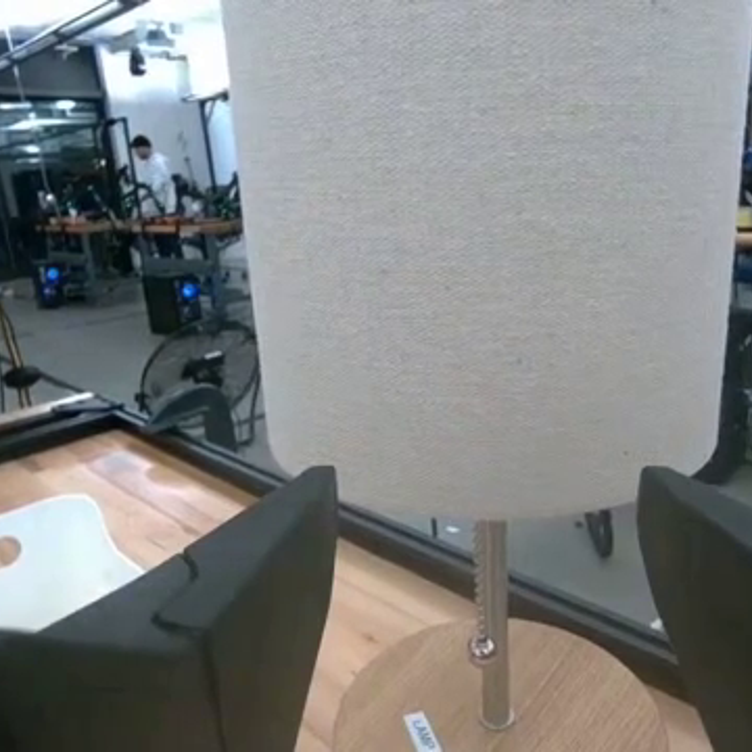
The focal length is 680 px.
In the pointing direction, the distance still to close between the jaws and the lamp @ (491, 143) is 3.4 in.
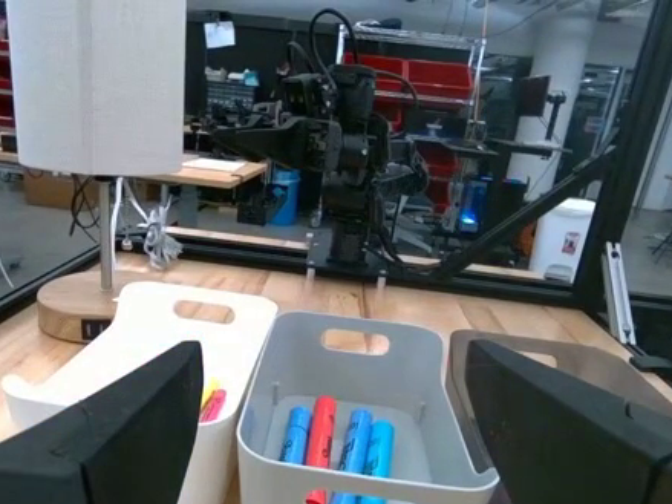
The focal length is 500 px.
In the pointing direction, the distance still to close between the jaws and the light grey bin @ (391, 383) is 10.8 in.
